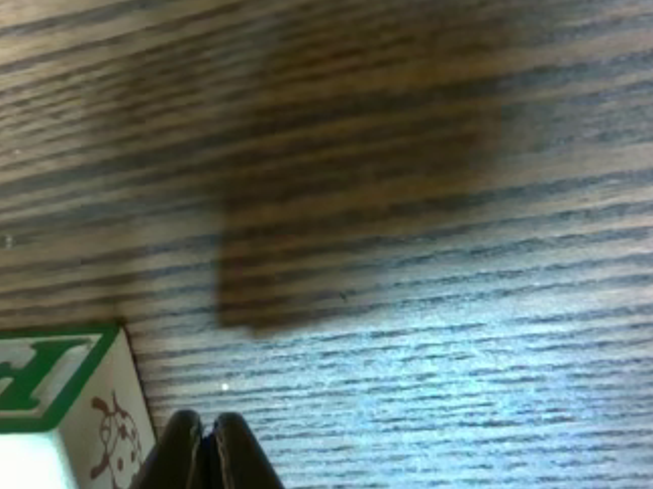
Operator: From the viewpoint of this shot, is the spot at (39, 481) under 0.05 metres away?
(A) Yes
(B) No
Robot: B
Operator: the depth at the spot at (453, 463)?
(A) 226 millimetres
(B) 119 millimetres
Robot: B
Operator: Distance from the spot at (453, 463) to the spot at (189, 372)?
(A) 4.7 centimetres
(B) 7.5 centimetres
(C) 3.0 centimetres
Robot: A
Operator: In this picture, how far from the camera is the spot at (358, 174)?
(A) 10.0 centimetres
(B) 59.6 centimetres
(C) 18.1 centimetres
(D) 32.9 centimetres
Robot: A
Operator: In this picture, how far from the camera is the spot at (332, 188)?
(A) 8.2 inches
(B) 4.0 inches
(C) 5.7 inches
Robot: B
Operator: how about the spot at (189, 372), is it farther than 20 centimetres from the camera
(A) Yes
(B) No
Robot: B
